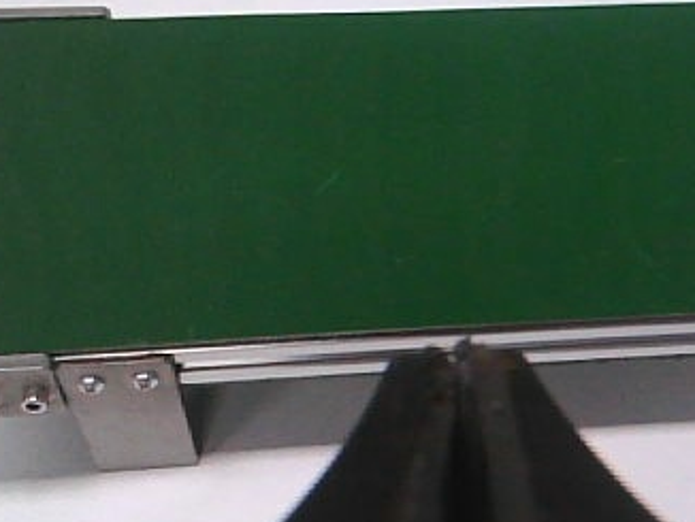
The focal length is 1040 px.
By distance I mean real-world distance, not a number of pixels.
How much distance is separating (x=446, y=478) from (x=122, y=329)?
9.67 inches

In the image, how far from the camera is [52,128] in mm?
381

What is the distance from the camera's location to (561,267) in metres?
0.34

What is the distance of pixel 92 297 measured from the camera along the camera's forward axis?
337mm

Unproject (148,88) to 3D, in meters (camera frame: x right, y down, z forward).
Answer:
(-0.073, -0.064, 0.393)

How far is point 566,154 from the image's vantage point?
0.37 metres

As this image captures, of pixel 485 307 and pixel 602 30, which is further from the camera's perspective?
pixel 602 30

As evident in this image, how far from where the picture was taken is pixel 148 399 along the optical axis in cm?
34.3

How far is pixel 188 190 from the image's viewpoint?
1.191ft

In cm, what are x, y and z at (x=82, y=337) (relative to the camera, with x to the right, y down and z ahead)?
(-7.9, 2.3, 32.9)

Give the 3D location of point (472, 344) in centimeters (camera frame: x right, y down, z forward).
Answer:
(3.8, 2.5, 32.0)

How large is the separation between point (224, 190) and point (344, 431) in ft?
0.33

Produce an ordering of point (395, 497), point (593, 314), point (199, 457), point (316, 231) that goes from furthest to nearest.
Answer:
point (199, 457) → point (316, 231) → point (593, 314) → point (395, 497)

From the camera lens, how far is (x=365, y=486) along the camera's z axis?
8.8 cm

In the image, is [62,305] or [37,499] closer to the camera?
[62,305]

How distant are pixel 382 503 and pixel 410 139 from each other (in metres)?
0.30

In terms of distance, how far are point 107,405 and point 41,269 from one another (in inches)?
1.89

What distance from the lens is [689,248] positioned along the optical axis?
1.126ft

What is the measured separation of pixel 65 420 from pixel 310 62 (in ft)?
0.52

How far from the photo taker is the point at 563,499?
0.275 feet

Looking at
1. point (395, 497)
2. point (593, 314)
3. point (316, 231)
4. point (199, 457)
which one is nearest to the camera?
point (395, 497)

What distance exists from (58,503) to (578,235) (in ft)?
0.65

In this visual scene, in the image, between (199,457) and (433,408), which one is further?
(199,457)
